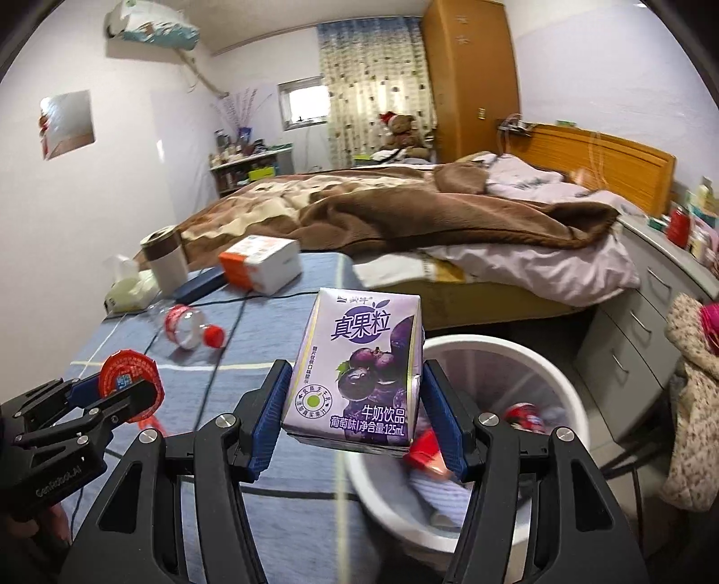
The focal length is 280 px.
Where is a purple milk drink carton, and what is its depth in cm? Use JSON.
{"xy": [353, 396], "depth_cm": 9.9}
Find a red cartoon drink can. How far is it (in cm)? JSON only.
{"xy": [522, 416], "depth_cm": 23.8}
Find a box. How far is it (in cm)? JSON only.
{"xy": [258, 262], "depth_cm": 41.7}
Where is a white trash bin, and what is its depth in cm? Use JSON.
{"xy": [503, 373], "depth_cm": 29.8}
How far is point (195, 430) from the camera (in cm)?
24.3
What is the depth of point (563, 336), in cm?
88.6
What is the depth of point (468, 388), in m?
0.334
